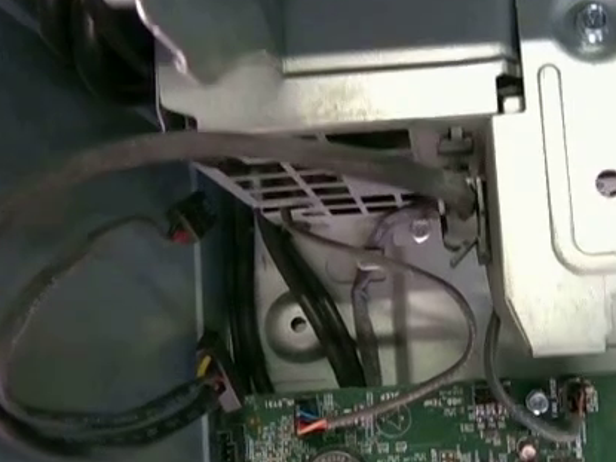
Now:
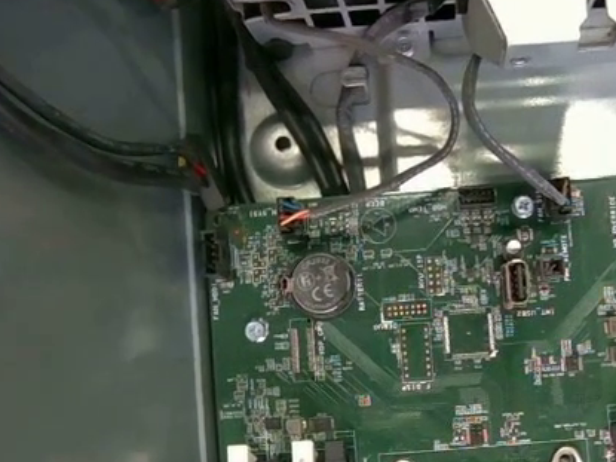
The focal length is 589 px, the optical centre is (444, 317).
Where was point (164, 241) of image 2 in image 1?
[181, 454]
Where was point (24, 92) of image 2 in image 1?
[55, 421]
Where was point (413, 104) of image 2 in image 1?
[428, 285]
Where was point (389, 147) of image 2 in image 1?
[404, 328]
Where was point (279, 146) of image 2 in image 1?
[295, 326]
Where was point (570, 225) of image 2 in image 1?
[584, 420]
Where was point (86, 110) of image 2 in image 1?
[110, 371]
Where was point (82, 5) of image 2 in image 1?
[108, 263]
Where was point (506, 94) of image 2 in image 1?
hidden
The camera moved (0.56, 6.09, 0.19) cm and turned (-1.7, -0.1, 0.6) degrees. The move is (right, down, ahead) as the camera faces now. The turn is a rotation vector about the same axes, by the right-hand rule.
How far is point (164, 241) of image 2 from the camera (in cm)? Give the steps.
Same point in image 1: (181, 454)
Lens distortion: small
With the camera's turn undone = (181, 454) rotated by (1.7, 0.1, -0.6) degrees = (185, 438)
Shift in y = 438 - 241 = 197 px
Pixels from centre = 438 - 317 = 121 px
Depth = (focal length * move down - pixels from centre * move ahead) / shift = (589 * 6.09 - 121 * 0.19) / 197 = (3587.01 - 22.99) / 197 = 3564.02 / 197 = 18.1 cm
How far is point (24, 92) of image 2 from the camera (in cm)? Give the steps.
Same point in image 1: (55, 421)
Lens distortion: too large to triangulate
Depth: about 11.2 cm
